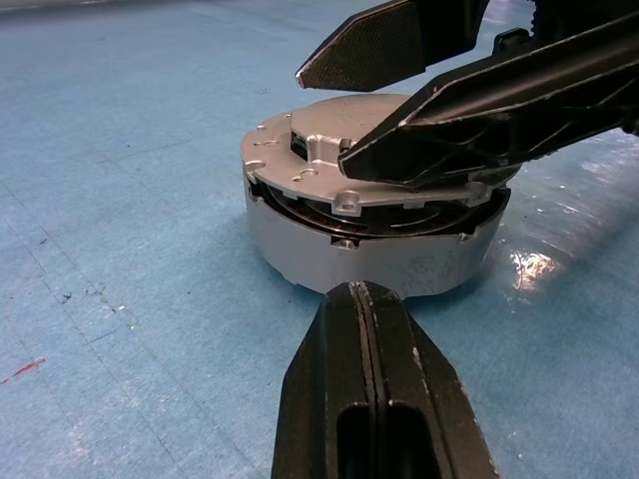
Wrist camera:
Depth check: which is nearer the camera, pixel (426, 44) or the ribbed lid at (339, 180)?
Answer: ribbed lid at (339, 180)
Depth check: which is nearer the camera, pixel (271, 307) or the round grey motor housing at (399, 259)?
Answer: round grey motor housing at (399, 259)
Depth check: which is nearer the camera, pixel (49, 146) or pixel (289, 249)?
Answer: pixel (289, 249)
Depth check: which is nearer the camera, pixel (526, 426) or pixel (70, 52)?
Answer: pixel (526, 426)
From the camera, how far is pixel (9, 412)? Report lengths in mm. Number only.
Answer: 104
